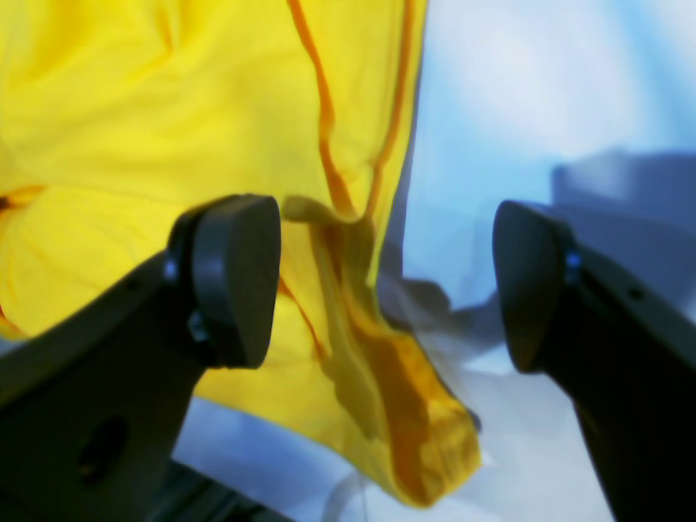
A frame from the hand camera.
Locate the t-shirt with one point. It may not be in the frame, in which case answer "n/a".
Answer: (135, 130)
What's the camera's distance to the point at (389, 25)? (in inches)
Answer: About 4.3 in
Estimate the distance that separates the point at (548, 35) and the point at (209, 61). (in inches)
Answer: About 3.9 in
